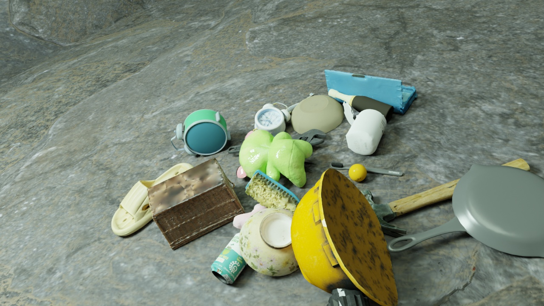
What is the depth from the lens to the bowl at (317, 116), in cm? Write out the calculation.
Edge pixels: (291, 114), (344, 114)
Real size across the line of sight ≈ 14.7 cm
Apparent size = 344 - 291 = 53 px
Focal length ≈ 390 px
Distance = focal length · real size / apparent size = 390 · 14.7 / 53 = 108.2 cm
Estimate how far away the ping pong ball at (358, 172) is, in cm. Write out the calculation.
Edge pixels: (348, 172), (367, 172)
Real size across the line of sight ≈ 4.3 cm
Apparent size = 367 - 348 = 19 px
Distance = focal length · real size / apparent size = 390 · 4.3 / 19 = 88.3 cm
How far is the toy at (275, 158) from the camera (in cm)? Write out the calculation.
Edge pixels: (242, 142), (310, 156)
Real size across the line of sight ≈ 17.0 cm
Apparent size = √((310 - 242)² + (156 - 142)²) = 69 px
Distance = focal length · real size / apparent size = 390 · 17.0 / 69 = 96.1 cm
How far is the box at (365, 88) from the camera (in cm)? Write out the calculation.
Edge pixels: (324, 71), (413, 100)
Real size across the line of sight ≈ 25.7 cm
Apparent size = √((413 - 324)² + (100 - 71)²) = 94 px
Distance = focal length · real size / apparent size = 390 · 25.7 / 94 = 106.6 cm
